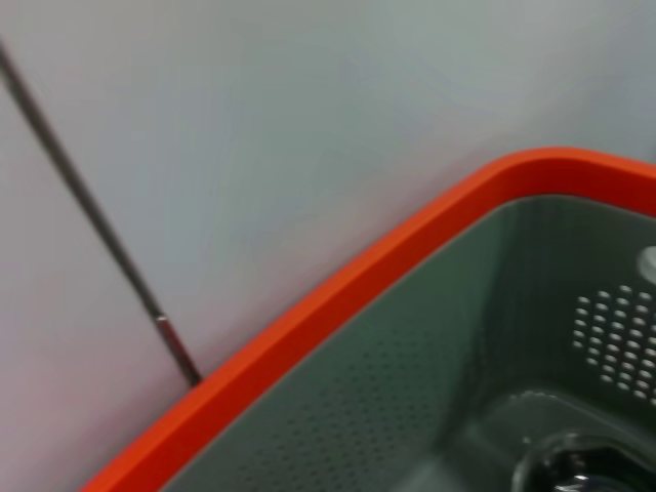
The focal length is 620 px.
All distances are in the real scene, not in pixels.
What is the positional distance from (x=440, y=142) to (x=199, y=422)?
0.590 feet

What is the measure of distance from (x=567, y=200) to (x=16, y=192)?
9.94 inches

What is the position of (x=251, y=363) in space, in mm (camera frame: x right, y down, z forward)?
(-29, 47, 260)

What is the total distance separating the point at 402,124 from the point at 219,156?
0.099 meters

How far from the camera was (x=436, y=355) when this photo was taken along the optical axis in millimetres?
356

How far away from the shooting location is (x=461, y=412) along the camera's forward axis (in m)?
0.410

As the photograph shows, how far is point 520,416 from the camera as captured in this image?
419 millimetres

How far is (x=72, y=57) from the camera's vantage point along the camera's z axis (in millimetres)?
190

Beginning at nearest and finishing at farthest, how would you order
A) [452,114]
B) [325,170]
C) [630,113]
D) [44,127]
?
[44,127] → [325,170] → [452,114] → [630,113]

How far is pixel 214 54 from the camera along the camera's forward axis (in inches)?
8.62

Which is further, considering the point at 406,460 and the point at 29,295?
the point at 406,460

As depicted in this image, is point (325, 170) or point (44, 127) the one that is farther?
point (325, 170)

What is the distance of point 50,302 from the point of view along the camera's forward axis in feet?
0.726

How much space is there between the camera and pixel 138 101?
0.685ft

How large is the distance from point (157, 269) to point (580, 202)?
0.690 feet

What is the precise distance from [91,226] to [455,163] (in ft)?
0.644

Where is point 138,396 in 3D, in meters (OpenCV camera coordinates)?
(-0.077, 0.062, 0.265)

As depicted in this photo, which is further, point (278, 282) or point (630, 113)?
point (630, 113)

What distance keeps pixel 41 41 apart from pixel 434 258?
199 millimetres

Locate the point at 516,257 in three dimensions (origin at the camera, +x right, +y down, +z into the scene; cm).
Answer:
(10.9, 0.4, 34.9)

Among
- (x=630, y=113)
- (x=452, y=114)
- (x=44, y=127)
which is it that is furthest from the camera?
(x=630, y=113)

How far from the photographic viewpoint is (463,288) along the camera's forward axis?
0.342 m

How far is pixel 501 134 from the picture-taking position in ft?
1.158
